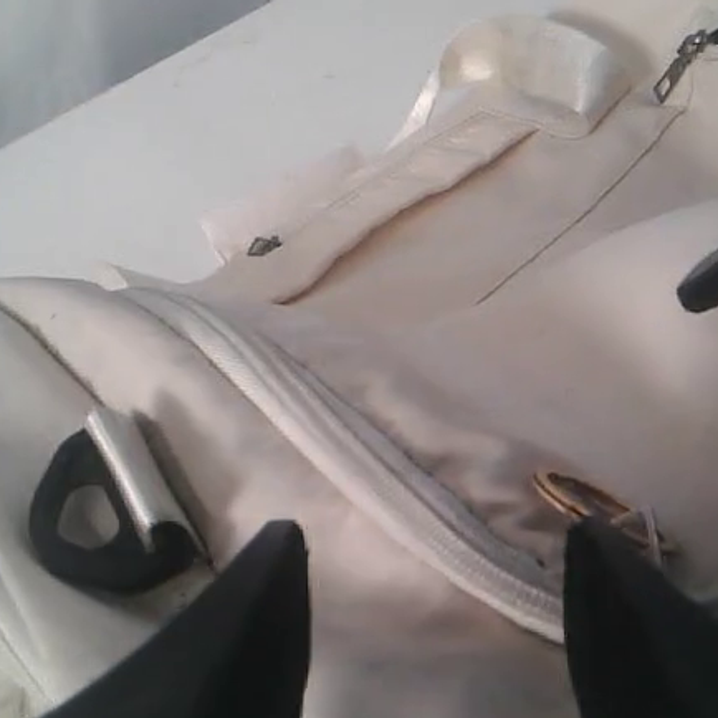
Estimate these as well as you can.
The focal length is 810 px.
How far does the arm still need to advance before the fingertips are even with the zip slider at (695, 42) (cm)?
That'd be 32.7 centimetres.
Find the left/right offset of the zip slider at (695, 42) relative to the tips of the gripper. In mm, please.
That's 131 millimetres to the right.
